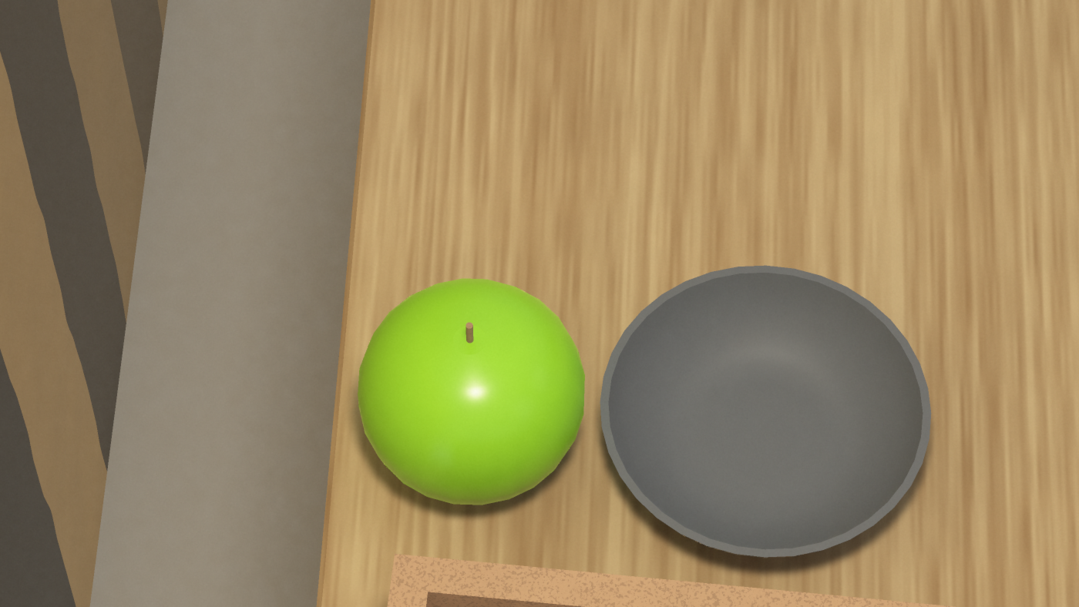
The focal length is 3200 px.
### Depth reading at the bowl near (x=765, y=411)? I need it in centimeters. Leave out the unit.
117.0

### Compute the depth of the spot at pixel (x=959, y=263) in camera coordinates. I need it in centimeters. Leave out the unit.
120.7

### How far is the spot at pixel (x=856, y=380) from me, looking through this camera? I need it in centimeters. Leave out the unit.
117.1

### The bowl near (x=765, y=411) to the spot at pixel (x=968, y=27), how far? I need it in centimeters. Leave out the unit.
19.4

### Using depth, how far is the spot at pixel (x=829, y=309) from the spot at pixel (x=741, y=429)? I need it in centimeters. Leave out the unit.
5.5

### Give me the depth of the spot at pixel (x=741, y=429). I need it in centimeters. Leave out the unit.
116.7

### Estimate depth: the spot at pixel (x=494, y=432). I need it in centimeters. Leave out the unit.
110.0

